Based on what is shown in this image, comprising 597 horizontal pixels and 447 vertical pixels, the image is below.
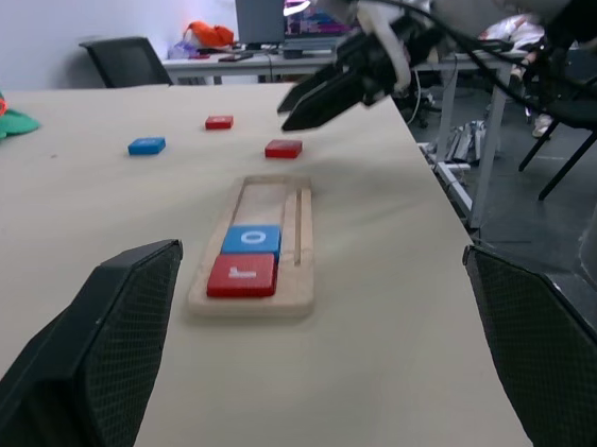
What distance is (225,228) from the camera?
25.5 centimetres

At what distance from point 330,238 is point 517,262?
176 millimetres

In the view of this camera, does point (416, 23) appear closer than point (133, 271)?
No

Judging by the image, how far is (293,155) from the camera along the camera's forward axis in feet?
1.209

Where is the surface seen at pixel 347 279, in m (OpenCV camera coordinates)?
(0.025, 0.029, 0.216)

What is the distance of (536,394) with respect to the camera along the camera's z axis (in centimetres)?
7.3

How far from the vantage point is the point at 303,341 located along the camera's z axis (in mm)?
178

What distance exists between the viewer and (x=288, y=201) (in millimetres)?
287

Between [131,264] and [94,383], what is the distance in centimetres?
2.3

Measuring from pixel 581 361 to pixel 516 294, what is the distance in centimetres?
1.8

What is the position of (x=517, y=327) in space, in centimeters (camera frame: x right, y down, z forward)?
(4.1, 2.0, 7.8)

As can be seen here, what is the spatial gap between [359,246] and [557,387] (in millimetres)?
178

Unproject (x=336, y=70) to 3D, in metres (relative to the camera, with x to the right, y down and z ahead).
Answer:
(0.031, -0.129, 0.354)

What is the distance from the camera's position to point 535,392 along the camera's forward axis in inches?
2.88

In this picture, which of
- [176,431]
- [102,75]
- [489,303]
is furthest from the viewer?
[102,75]

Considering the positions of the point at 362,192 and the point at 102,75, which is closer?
the point at 362,192

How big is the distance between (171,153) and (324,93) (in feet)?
0.559

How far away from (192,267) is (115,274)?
0.530 ft

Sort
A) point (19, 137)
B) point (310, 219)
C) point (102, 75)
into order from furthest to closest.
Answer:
point (102, 75), point (19, 137), point (310, 219)

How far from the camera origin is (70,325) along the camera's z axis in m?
0.061

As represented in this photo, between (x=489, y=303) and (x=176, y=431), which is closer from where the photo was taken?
(x=489, y=303)

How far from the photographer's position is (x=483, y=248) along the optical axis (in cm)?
9.4

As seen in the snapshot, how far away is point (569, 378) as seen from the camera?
0.065 meters
